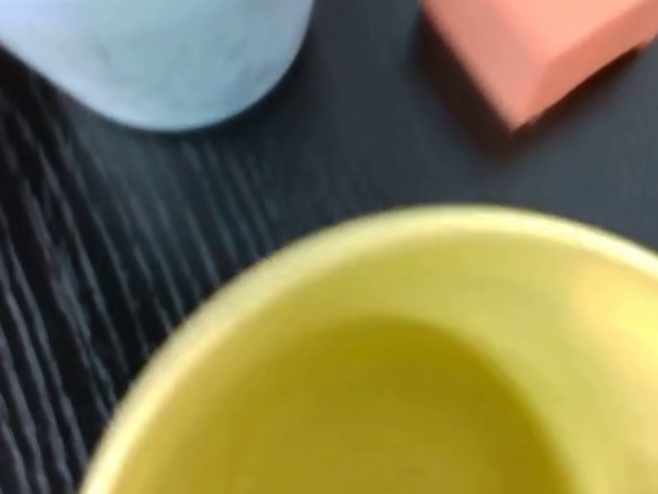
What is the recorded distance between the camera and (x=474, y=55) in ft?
0.667

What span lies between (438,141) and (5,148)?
0.089 m

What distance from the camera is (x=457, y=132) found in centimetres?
20.6

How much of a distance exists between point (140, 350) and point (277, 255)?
3.4cm

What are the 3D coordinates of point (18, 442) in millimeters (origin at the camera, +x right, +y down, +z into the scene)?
(-60, 38, 192)

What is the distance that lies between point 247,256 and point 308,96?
3.7 cm

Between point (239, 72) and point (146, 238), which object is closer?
point (239, 72)

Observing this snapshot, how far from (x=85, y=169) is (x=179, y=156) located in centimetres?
1.9

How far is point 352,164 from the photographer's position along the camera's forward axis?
20.5cm

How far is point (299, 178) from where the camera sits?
0.204 metres

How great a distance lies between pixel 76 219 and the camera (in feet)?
0.663

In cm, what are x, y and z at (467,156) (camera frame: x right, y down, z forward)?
(2.9, -1.9, 20.5)

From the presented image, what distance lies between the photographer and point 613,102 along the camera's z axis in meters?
0.207

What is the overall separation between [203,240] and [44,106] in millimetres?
43

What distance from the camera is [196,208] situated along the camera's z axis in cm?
20.2

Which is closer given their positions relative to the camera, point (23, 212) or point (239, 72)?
point (239, 72)

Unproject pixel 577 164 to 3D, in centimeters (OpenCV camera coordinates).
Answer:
(5.2, -1.7, 20.4)

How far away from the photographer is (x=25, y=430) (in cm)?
19.2

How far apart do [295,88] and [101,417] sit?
7.8 centimetres

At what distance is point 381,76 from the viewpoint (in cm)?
20.9
